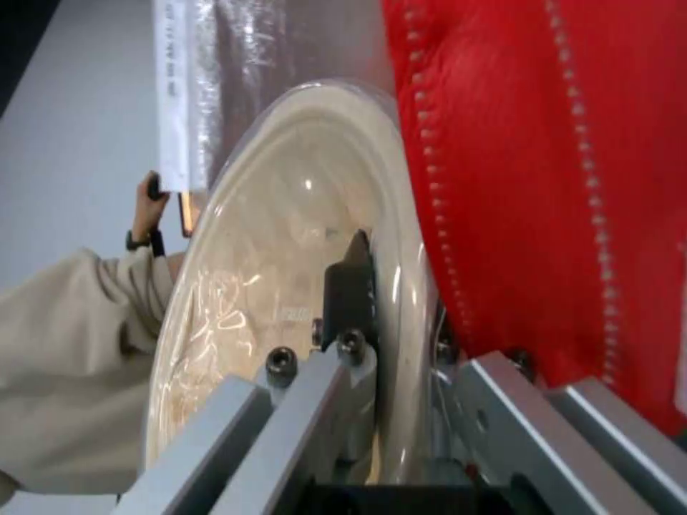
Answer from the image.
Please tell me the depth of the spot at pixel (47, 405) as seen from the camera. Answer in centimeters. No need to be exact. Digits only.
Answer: 61
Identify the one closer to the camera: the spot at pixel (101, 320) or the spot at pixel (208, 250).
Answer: spot at pixel (208, 250)
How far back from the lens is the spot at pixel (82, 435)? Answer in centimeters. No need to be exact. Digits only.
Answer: 64
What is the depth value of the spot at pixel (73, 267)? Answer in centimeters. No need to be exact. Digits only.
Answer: 63
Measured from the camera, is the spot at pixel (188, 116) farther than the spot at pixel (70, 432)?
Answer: No
